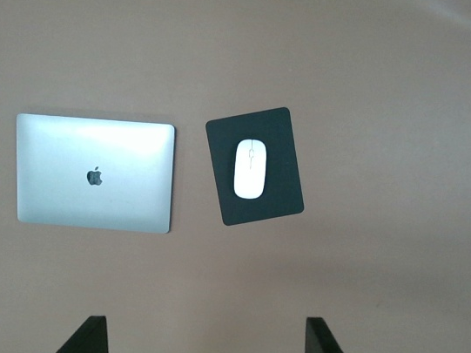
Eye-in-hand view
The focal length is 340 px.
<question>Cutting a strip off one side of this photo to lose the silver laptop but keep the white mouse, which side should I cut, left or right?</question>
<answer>Left</answer>
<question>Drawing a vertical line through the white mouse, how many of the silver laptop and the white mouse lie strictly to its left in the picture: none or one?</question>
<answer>One</answer>
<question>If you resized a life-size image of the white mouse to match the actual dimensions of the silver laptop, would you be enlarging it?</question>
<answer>Yes</answer>
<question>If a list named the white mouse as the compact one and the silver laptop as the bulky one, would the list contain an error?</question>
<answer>No</answer>
